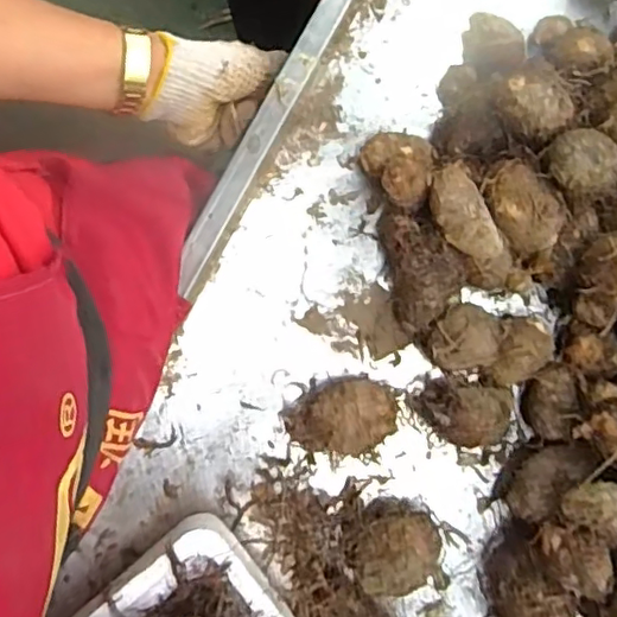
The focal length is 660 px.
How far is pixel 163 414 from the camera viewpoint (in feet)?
1.568

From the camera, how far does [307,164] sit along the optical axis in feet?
1.577

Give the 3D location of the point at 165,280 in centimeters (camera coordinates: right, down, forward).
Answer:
(-9.7, -2.3, 44.5)

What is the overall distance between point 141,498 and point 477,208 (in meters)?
0.300

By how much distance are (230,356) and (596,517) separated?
0.818 ft

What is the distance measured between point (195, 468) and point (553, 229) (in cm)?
29.1

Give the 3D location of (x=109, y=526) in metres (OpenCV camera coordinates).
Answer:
(-0.136, 0.141, 0.478)

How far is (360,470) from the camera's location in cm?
48.4

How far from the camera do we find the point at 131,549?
1.568 feet

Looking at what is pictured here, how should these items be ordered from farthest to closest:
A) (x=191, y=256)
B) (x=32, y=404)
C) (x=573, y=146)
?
(x=191, y=256) → (x=573, y=146) → (x=32, y=404)

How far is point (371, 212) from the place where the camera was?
1.601ft

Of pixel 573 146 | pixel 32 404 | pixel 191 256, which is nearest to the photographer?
pixel 32 404

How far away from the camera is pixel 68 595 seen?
474 mm

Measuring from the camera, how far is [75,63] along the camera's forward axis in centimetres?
39.5

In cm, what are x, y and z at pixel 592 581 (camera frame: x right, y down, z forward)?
(16.5, 15.3, 42.6)

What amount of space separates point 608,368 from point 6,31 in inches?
17.35

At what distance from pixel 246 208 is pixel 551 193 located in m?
0.207

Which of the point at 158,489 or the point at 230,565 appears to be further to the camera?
the point at 158,489

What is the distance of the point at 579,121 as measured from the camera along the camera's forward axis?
430 mm

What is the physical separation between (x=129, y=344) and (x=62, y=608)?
0.187 meters

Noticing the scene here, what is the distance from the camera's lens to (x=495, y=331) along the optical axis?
453mm

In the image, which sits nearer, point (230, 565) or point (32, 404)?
point (32, 404)

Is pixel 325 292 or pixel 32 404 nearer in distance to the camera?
pixel 32 404
